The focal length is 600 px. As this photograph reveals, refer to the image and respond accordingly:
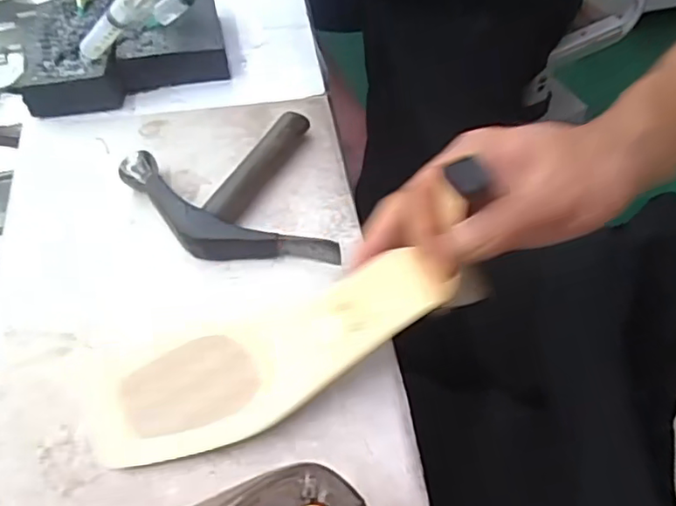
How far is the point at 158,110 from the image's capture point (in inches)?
19.55

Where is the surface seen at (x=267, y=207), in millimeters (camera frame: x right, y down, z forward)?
(-50, -32, 426)

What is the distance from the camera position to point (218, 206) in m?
0.41

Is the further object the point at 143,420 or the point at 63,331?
the point at 63,331

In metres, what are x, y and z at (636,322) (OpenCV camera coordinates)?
(0.246, 0.057, 0.497)

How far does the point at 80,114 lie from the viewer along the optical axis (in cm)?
49.6

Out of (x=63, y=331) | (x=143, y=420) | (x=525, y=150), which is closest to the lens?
(x=525, y=150)

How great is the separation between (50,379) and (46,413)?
2.1 cm

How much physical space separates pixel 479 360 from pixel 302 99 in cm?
26.8

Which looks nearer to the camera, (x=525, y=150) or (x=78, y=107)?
(x=525, y=150)

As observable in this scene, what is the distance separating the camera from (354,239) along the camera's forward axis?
16.01 inches

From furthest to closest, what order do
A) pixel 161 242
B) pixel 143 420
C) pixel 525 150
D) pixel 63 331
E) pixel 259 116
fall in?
pixel 259 116 → pixel 161 242 → pixel 63 331 → pixel 143 420 → pixel 525 150

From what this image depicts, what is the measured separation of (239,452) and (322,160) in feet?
0.72

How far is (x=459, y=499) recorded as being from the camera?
1.695 ft

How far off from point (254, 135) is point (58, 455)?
26.2 centimetres

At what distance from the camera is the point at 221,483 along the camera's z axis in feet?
1.06

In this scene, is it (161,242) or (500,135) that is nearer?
(500,135)

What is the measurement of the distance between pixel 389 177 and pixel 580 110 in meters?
0.46

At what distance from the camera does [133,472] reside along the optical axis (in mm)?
327

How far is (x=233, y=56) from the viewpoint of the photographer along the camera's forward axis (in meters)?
0.53

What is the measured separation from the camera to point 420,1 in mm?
746

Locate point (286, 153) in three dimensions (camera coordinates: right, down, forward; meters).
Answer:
(-0.038, -0.073, 0.444)

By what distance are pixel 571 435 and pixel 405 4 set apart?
535 millimetres
